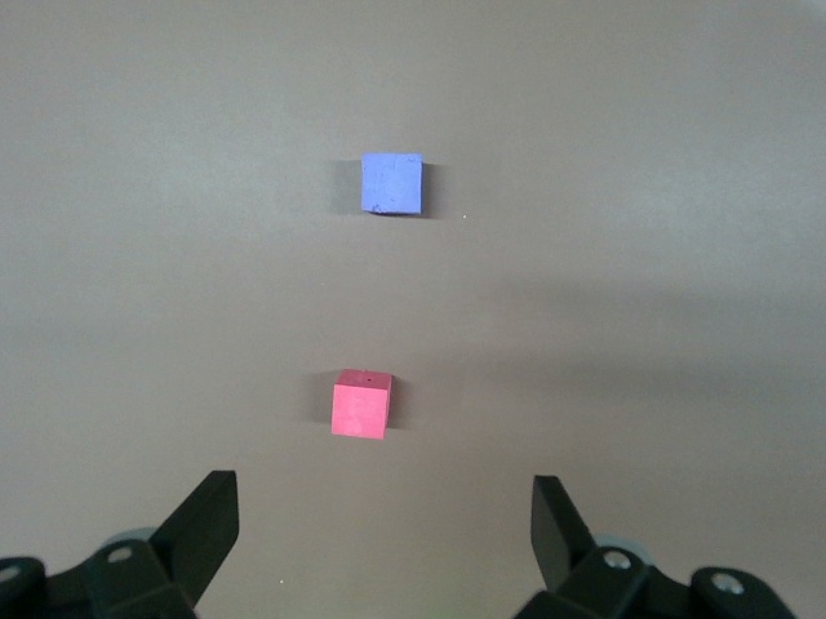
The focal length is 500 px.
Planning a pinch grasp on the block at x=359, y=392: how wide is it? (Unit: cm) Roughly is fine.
6 cm, roughly.
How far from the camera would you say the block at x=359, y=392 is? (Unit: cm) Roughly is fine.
55 cm, roughly.
